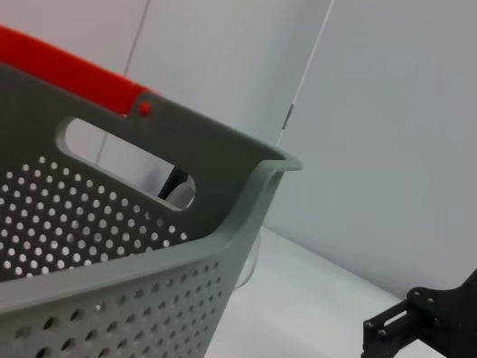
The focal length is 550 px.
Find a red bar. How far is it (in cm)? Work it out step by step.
Pixel: (63, 69)
Edges: (61, 87), (75, 55)
Apparent span = √((75 − 61)² + (87 − 55)²) = 35 px
Actual span ≈ 2.3 cm
Depth = focal length × actual span / apparent span = 550 × 2.3 / 35 = 36.1 cm
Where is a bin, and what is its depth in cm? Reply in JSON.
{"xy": [109, 277], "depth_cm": 16.5}
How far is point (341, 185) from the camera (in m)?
0.85
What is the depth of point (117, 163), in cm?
57.2
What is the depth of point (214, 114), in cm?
69.8
